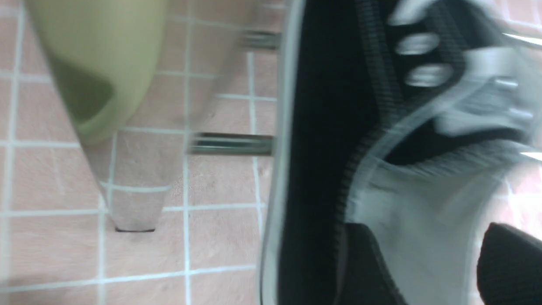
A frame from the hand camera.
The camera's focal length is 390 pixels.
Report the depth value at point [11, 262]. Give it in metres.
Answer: It's roughly 0.209 m from the lens.
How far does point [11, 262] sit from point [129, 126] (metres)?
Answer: That's roughly 0.097 m.
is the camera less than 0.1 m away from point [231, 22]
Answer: No
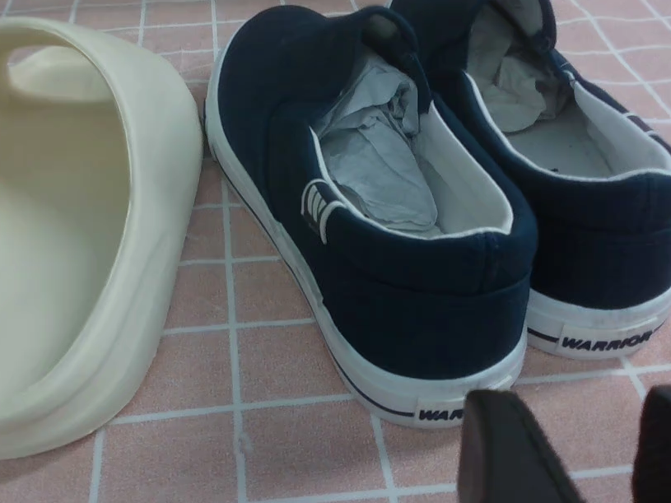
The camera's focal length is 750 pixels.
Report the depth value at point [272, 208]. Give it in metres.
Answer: It's roughly 0.325 m from the lens.
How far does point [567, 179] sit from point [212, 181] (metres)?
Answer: That's roughly 0.198 m.
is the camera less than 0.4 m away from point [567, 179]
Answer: Yes
